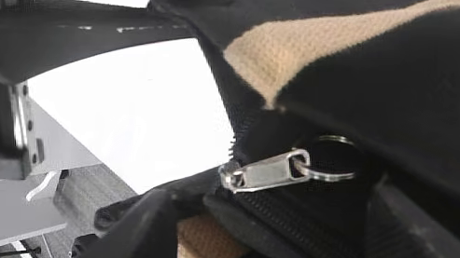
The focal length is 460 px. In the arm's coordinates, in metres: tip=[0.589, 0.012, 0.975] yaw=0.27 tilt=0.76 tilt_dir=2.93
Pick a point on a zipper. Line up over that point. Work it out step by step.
Zipper: at (293, 221)
Where the gripper would land: (307, 211)
Offset right in the picture ~ -0.004 m
Offset up in the picture ~ -0.003 m
Picture right, in the arm's axes = (cos(yaw), sin(yaw)) = (cos(0.27), sin(0.27)) = (0.964, 0.267)
Picture up, in the arm's axes = (-sin(yaw), cos(yaw)) = (-0.267, 0.964)
Move = offset right * picture right + offset up * picture up = -0.004 * (0.964, 0.267) + (-0.003) * (-0.267, 0.964) = (-0.003, -0.004) m
Target = tip + move = (0.589, 0.012) + (-0.003, -0.004) = (0.586, 0.008) m
Length of the move = sqrt((-0.003)**2 + (-0.004)**2) = 0.005 m
Lined up before the move (within 0.02 m)? 0.005 < 0.02, so yes
